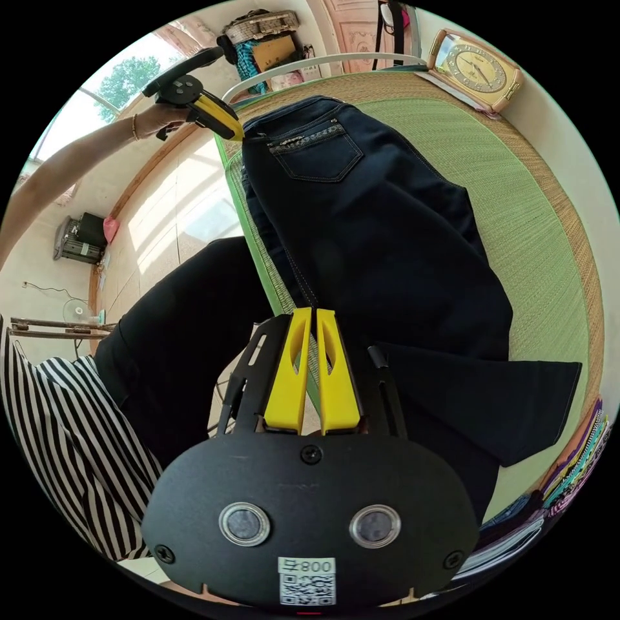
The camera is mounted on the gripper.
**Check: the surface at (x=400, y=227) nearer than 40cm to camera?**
yep

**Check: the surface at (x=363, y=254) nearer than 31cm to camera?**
yep

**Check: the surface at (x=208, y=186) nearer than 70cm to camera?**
nope

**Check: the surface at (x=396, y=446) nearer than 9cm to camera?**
yep

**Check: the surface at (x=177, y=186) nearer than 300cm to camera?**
yep

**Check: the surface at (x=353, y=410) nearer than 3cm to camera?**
nope

